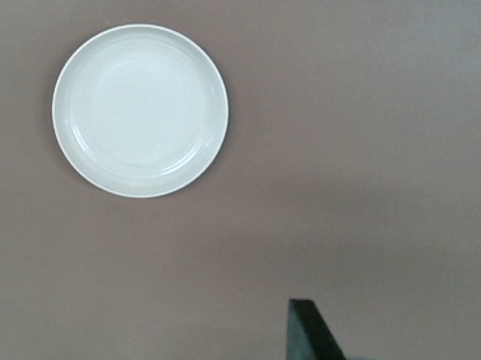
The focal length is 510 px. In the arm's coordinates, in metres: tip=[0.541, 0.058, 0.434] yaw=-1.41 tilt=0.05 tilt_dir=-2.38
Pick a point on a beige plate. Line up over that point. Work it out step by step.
Beige plate: at (141, 111)
Going straight down, the gripper lands at: (154, 121)
Gap right in the picture ≈ -0.015 m
Gap up in the picture ≈ 0.012 m
Picture right, in the arm's axes = (cos(yaw), sin(yaw)) = (cos(-1.41), sin(-1.41)) = (0.160, -0.987)
Picture up, in the arm's axes = (-sin(yaw), cos(yaw)) = (0.987, 0.160)
Move = gap right × picture right + gap up × picture up = -0.015 × (0.160, -0.987) + 0.012 × (0.987, 0.160) = (0.009, 0.017) m
New position = tip + move = (0.541, 0.058) + (0.009, 0.017) = (0.550, 0.075) m
Distance to move = √(0.009² + 0.017²) = 0.019 m
Lined up before moving (within 0.02 m)? 0.019 < 0.02, so yes
